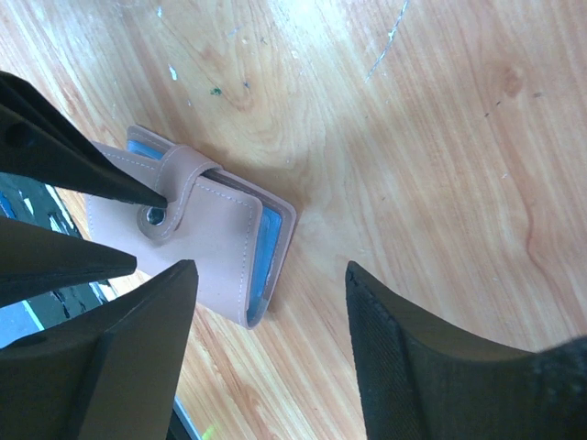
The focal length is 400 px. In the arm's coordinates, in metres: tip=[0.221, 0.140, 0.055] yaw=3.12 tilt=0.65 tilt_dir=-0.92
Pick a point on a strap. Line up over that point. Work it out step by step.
Strap: pixel (184, 164)
Going straight down, the gripper lands at: (307, 231)
Error right in the image ≈ -0.054 m
Error up in the image ≈ 0.029 m
Image right, in the arm's axes = (cos(yaw), sin(yaw)) = (cos(3.12), sin(3.12)) = (-1.000, 0.022)
Image up, in the arm's axes = (-sin(yaw), cos(yaw)) = (-0.022, -1.000)
Move = error right * image right + error up * image up = -0.054 * (-1.000, 0.022) + 0.029 * (-0.022, -1.000) = (0.053, -0.030) m
Goal = tip + move = (0.221, 0.140) + (0.053, -0.030) = (0.274, 0.110) m
Distance to move = sqrt(0.053^2 + (-0.030)^2) = 0.061 m
Already lined up (within 0.02 m)? 0.061 >= 0.02, so no
